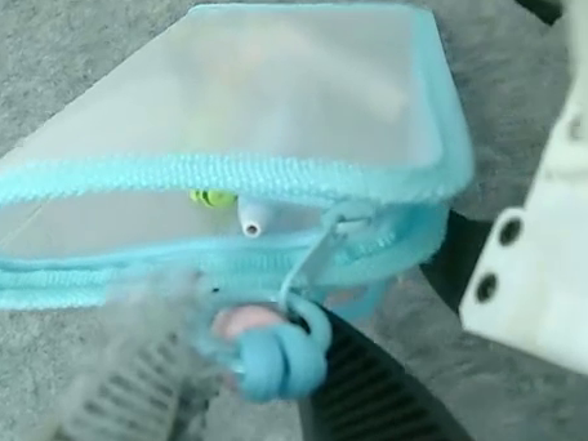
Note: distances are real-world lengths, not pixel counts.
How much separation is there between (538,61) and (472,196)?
0.215 ft

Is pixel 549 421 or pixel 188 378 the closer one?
pixel 188 378

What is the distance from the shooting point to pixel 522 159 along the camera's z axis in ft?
0.778

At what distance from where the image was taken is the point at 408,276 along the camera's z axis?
235mm

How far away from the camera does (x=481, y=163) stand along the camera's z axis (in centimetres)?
24.1

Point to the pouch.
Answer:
(266, 92)

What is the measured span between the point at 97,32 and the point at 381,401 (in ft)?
0.913

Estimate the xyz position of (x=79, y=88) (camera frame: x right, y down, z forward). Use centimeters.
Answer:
(-11.2, -6.9, 30.2)

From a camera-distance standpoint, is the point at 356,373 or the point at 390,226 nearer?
the point at 356,373

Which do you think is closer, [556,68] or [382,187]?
[382,187]

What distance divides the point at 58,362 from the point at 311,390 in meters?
0.198

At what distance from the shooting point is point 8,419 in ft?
0.852

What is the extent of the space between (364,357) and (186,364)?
0.030 metres

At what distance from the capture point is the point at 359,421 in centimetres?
9.2

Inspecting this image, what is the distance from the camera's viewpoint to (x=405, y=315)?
23.1cm

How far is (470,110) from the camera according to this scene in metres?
0.248

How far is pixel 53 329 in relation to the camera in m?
0.267

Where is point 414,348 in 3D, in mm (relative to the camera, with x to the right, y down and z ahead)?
(47, 50, 227)
